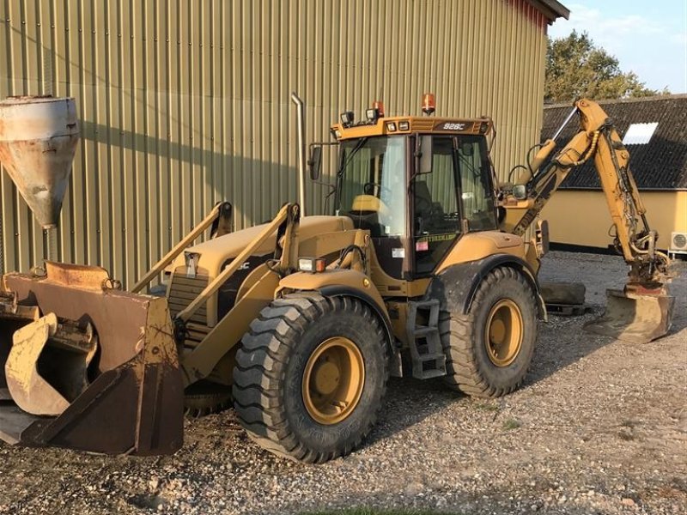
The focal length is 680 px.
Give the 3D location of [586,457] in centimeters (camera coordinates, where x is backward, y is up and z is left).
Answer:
(-491, -146, -177)

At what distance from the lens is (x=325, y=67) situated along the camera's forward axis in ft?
31.9

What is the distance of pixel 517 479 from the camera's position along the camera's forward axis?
456 centimetres

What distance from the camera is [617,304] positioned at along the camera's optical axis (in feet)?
29.7

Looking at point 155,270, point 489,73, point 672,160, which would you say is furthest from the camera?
point 672,160

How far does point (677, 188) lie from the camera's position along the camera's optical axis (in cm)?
1853

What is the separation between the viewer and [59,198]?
21.2 feet

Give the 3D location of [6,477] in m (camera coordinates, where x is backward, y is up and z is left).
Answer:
(-4.41, -1.44, 2.20)

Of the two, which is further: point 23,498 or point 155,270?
point 155,270

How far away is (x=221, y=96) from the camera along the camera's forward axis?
8.62 metres

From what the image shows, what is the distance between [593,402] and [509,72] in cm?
776

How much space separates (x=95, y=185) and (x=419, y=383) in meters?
4.23

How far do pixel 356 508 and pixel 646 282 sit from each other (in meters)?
6.20

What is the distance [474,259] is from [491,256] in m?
0.17

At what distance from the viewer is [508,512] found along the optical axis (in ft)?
13.4

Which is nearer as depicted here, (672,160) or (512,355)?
(512,355)

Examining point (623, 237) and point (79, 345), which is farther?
point (623, 237)

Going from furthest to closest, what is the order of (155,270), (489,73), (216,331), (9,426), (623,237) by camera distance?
(489,73) → (623,237) → (155,270) → (216,331) → (9,426)

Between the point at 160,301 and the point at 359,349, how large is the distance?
1576 millimetres

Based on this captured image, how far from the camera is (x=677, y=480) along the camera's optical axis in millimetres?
4562

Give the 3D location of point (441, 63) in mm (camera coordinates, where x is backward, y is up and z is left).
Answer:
(-11180, 3213, -1624)

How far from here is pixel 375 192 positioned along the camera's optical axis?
6055 mm

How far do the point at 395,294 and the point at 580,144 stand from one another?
12.4 feet
